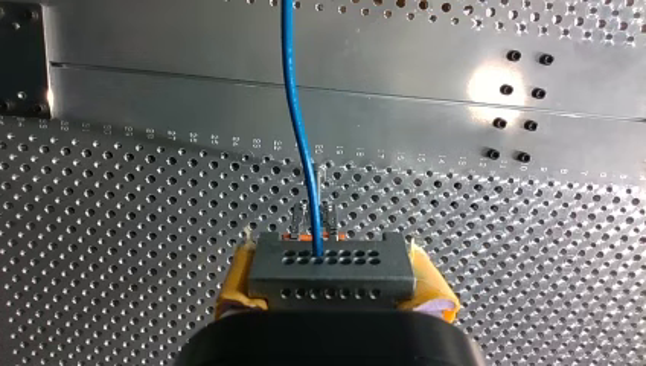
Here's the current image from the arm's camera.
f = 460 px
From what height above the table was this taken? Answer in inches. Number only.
17.0
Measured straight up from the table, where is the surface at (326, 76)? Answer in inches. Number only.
0.0
